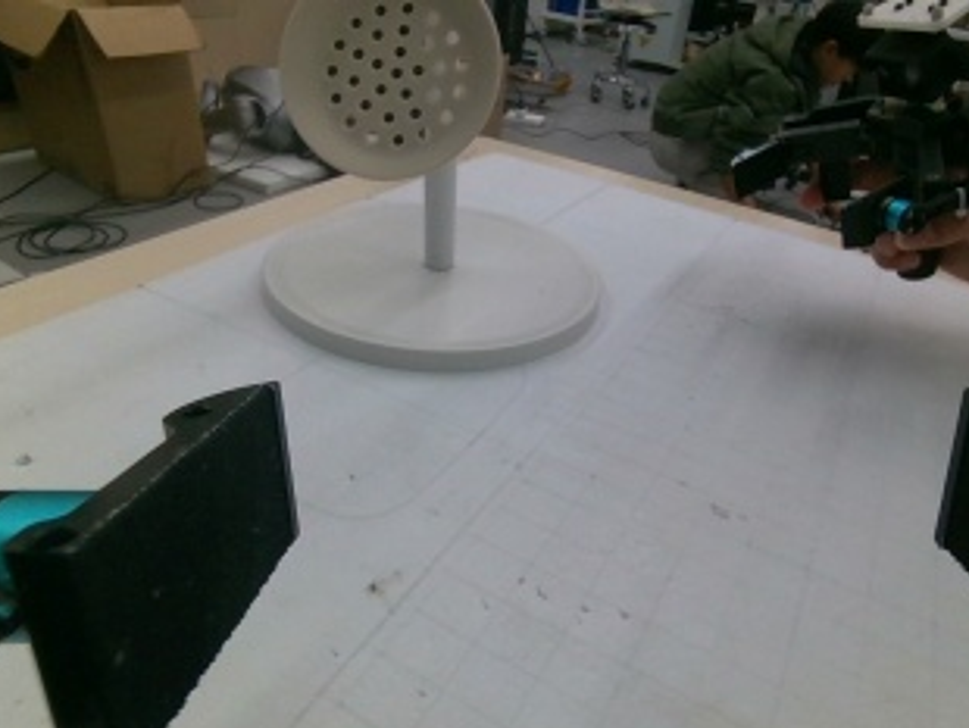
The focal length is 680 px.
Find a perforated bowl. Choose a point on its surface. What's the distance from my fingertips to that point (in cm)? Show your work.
Where the fingertips would meet: at (605, 419), depth ~ 11.4 cm
Perforated bowl: at (389, 60), depth ~ 31.6 cm
Ahead = object depth - fingertip depth = 31.6 - 11.4 = 20.2 cm
Right of the fingertips ~ -8.4 cm
Down from the fingertips ~ -15.4 cm
Straight-line distance = sqrt(ahead**2 + right**2 + down**2) = sqrt(20.2**2 + (-8.4)**2 + (-15.4)**2) = 26.8 cm
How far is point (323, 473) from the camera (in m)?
0.282
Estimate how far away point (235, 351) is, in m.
0.345
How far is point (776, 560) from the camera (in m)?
0.273
